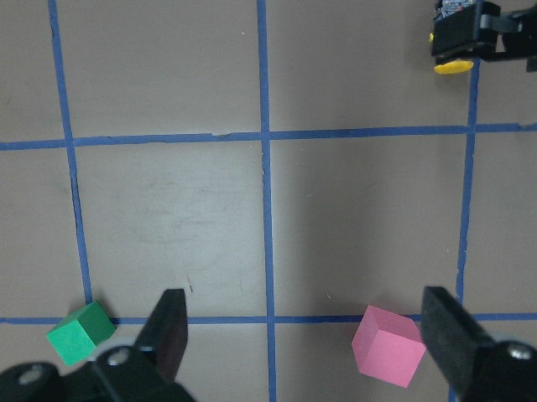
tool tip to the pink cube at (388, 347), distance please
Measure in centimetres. 33.4
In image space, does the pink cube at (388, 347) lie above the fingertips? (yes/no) No
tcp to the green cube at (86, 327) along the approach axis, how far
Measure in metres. 0.280
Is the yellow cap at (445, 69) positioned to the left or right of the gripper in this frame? right
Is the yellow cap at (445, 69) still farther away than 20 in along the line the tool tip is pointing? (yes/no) No
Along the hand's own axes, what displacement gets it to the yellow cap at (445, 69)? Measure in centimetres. right: 16.5; up: 12.3; forward: 30.0
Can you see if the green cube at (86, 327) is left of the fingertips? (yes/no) Yes
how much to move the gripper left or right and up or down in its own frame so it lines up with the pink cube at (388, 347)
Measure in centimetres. right: 11.2; down: 18.5
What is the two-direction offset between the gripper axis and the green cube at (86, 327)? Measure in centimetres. left: 24.6; down: 17.8
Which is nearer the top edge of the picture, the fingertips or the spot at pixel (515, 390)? The fingertips
